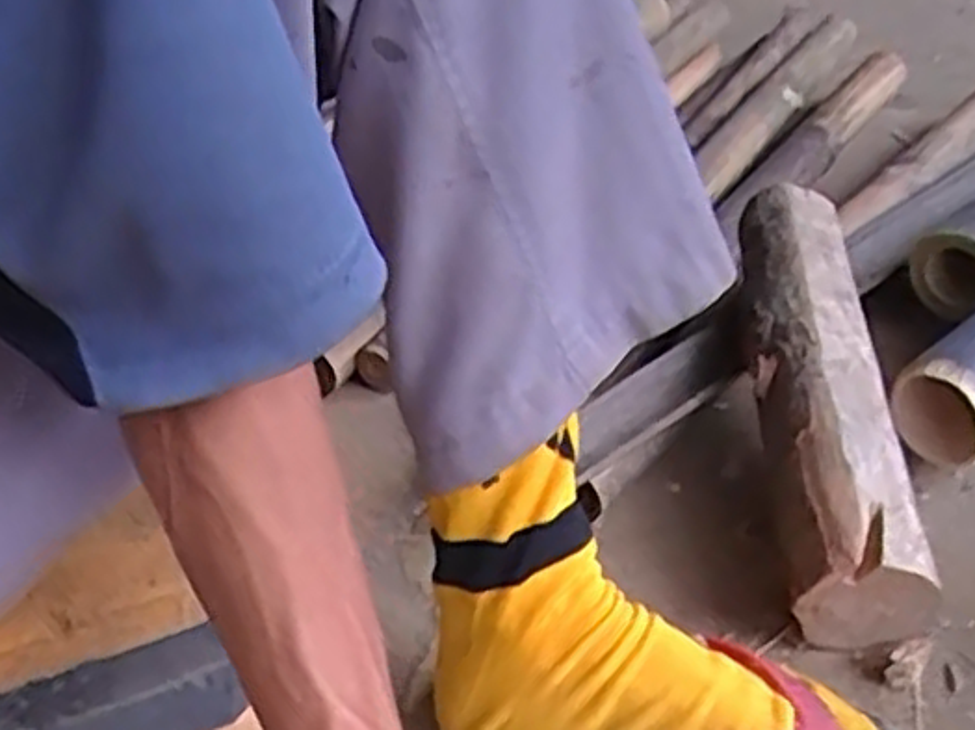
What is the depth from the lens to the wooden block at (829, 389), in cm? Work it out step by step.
Opposite edges: (787, 183), (875, 646)
Actual span across the view ~ 28.7 cm
Span in the image = sqrt((875 - 787)**2 + (646 - 183)**2) = 471 px
Focal length ~ 1140 px
Distance = focal length * actual span / span in the image = 1140 * 28.7 / 471 = 69.5 cm
